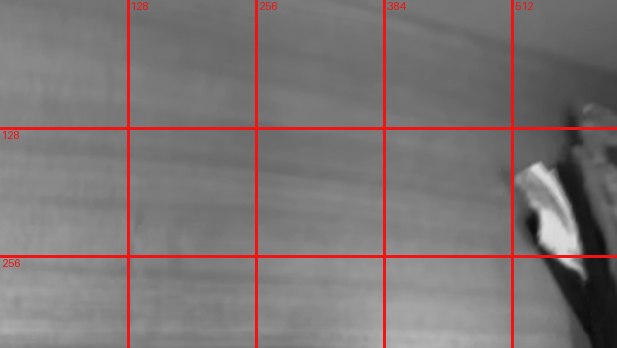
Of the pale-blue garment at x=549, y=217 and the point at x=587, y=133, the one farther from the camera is the point at x=587, y=133.
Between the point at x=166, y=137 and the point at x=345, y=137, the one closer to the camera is the point at x=166, y=137.
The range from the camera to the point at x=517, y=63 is 0.738 m.
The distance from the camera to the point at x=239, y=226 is 0.453 m.
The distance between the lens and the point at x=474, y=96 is 0.669 m.
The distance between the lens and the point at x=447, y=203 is 0.575 m.
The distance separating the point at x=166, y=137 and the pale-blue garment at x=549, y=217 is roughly 0.409 m.
